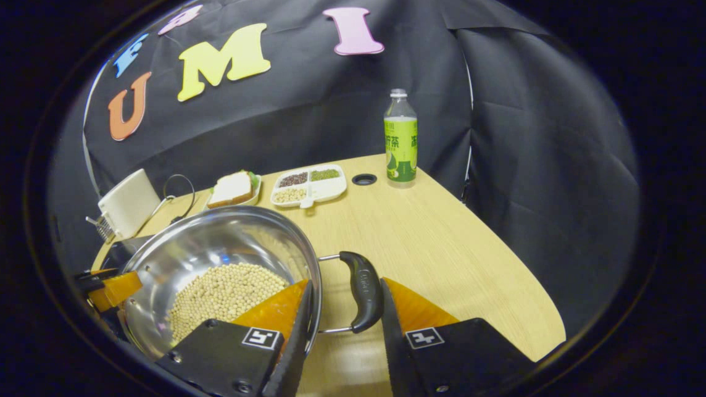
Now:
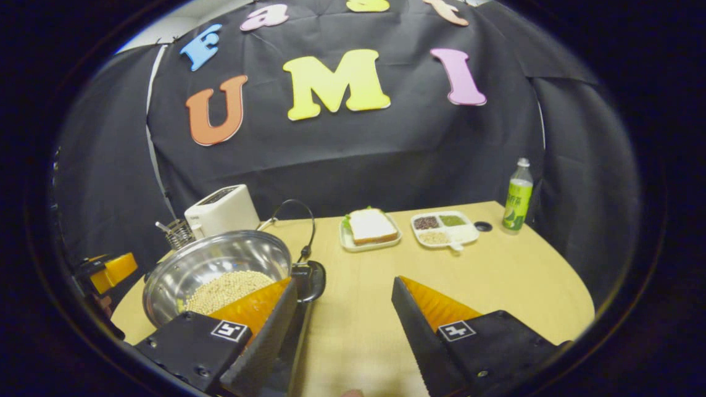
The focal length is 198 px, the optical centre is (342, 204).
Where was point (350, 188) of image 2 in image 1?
[234, 156]
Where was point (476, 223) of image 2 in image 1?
[356, 176]
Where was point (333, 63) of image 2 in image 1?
[221, 43]
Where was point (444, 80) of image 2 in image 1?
[333, 35]
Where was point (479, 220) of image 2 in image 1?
[364, 172]
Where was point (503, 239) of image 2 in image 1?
[385, 194]
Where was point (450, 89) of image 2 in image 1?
[339, 42]
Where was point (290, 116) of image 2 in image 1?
[180, 98]
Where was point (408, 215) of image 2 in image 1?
[281, 174]
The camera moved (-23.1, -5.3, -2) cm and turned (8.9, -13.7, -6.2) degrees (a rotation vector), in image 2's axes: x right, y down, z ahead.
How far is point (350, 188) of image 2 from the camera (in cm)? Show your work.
In image 1: (234, 156)
Lens distortion: too large to triangulate
Depth by eye ≈ 71.9 cm
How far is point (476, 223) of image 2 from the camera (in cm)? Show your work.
In image 1: (356, 176)
Lens distortion: too large to triangulate
Depth by eye ≈ 46.4 cm
